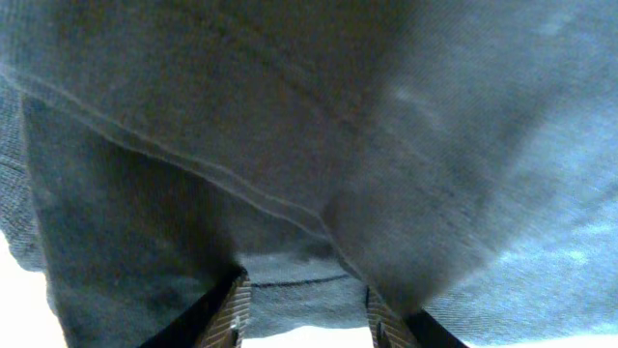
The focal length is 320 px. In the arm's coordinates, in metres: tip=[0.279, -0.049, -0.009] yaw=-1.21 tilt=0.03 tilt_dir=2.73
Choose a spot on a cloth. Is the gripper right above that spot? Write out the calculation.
Cloth: at (398, 126)
Spot straight below the gripper: (306, 281)
Error right in the image ~ 0.022 m
Error up in the image ~ 0.049 m
Image right, in the arm's axes = (cos(yaw), sin(yaw)) = (cos(-1.21), sin(-1.21)) = (0.353, -0.936)
Image up, in the arm's axes = (-sin(yaw), cos(yaw)) = (0.936, 0.353)
Move = error right * image right + error up * image up = 0.022 * (0.353, -0.936) + 0.049 * (0.936, 0.353) = (0.054, -0.003) m
Target = tip + move = (0.279, -0.049) + (0.054, -0.003) = (0.333, -0.052) m
Length of the move = sqrt(0.054**2 + (-0.003)**2) = 0.054 m
Lined up (within 0.02 m)? 0.054 >= 0.02, so no
